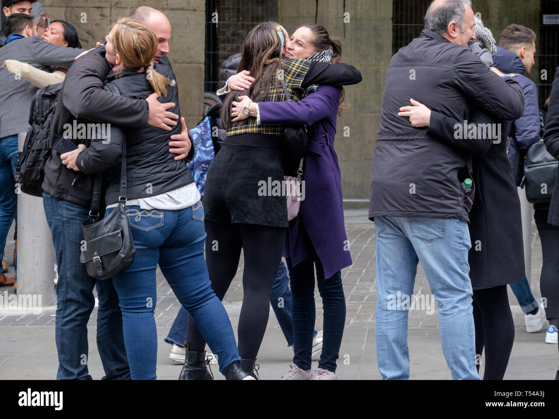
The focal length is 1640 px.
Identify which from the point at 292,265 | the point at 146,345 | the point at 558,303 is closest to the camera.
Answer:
the point at 146,345

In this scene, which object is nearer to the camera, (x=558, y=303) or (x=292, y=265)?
(x=292, y=265)

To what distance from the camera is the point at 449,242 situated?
24.0 ft

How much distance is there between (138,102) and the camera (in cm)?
726

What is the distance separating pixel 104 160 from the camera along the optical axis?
285 inches

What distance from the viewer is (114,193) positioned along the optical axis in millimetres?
7438

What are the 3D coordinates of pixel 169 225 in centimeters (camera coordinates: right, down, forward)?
(-50, 7, 745)

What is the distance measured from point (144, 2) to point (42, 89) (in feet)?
38.9

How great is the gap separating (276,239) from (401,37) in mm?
16117

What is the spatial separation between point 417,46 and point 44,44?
17.7 feet

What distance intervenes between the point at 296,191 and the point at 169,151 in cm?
123

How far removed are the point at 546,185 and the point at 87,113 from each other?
4.06 m

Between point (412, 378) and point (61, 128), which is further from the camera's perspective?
point (412, 378)

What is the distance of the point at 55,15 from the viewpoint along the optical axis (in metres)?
19.3

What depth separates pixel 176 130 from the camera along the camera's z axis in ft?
25.1

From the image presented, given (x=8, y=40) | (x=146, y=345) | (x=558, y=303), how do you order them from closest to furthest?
(x=146, y=345)
(x=558, y=303)
(x=8, y=40)

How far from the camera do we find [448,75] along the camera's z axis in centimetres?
727

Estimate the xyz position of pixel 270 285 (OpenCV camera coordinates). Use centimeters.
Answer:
(-5, 38, 825)

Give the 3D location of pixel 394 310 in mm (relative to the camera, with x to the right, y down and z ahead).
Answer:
(534, 470, 7640)

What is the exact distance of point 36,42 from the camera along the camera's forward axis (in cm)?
1238

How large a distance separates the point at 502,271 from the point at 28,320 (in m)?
5.10

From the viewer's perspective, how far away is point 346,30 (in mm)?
22811

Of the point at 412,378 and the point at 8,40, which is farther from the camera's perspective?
the point at 8,40
